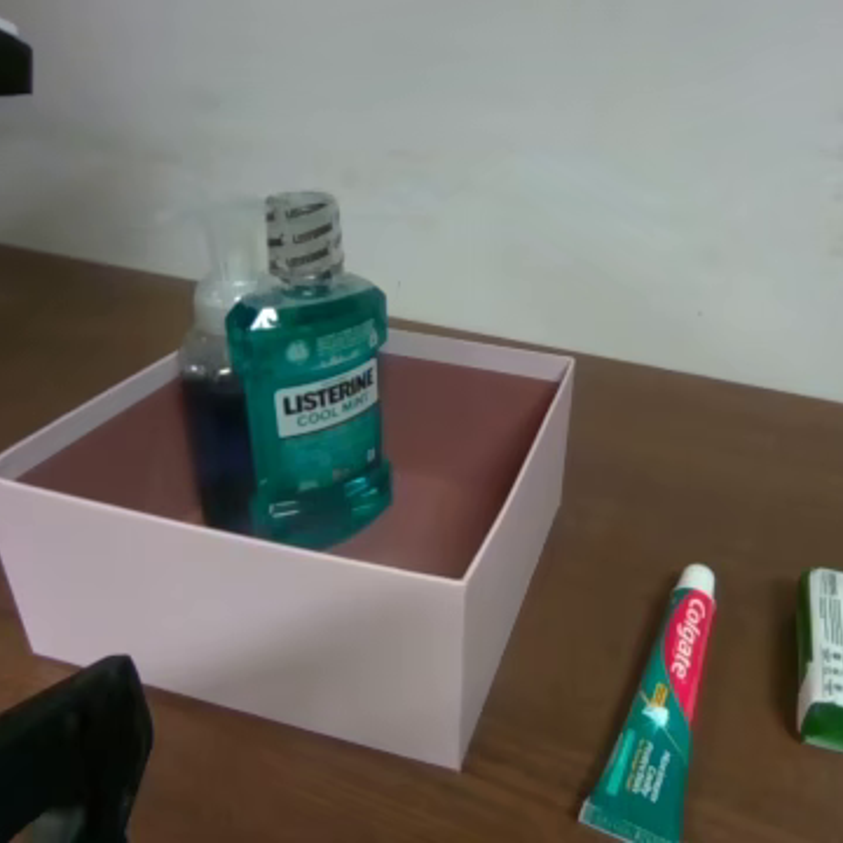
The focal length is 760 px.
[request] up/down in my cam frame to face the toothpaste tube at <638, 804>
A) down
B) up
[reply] A
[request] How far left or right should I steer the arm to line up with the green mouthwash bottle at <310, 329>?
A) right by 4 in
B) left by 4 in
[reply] B
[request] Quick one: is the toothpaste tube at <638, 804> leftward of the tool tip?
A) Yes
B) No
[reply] B
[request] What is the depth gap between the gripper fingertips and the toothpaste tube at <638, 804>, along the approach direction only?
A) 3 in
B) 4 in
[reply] B
